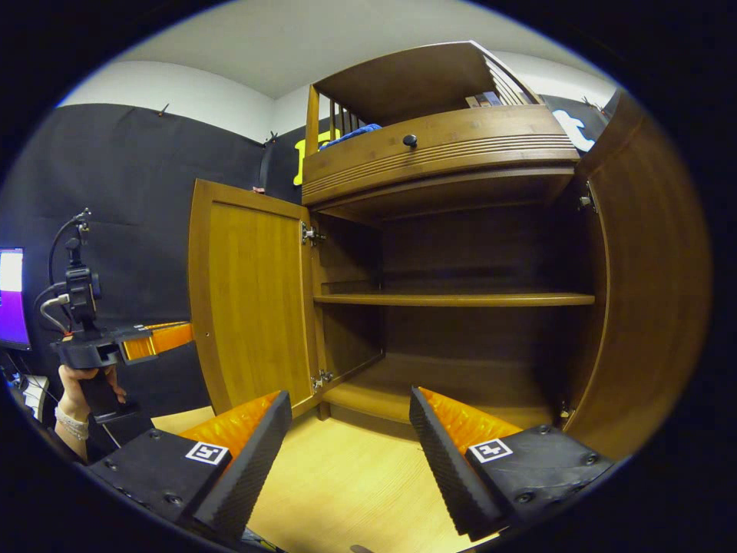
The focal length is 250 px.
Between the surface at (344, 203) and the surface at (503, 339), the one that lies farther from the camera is the surface at (503, 339).
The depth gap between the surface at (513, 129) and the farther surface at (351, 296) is 20.5 cm.
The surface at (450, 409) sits 10.7 cm from the camera.
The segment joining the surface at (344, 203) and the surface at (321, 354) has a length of 37.6 cm.
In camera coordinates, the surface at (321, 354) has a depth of 52.6 cm.
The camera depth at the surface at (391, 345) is 79.4 cm.
